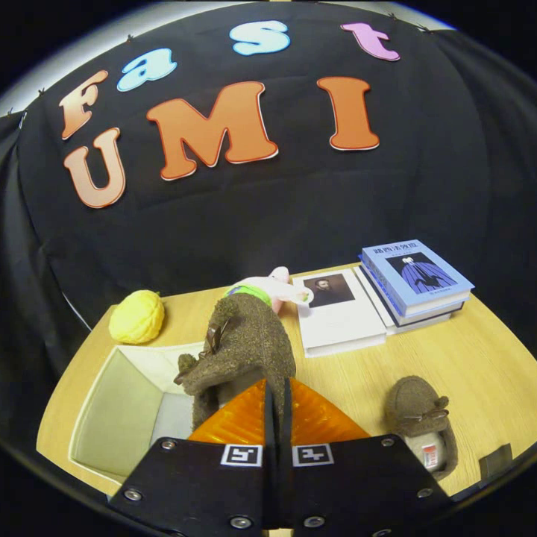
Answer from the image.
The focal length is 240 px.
The breadth of the white book is about 160 millimeters.
From where the picture was taken, the open white storage box is about 267 millimeters away.
Relative to the camera, the yellow ball sits at a depth of 540 millimeters.
